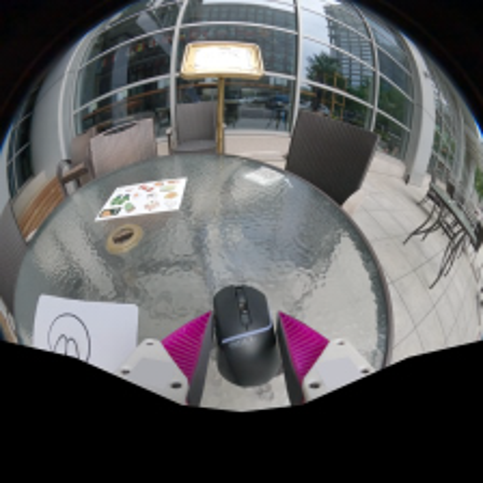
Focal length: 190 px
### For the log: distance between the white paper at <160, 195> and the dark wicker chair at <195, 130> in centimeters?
215.6

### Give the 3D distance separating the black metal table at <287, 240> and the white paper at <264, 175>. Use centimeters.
25.2

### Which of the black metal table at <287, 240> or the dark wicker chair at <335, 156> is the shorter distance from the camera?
black metal table

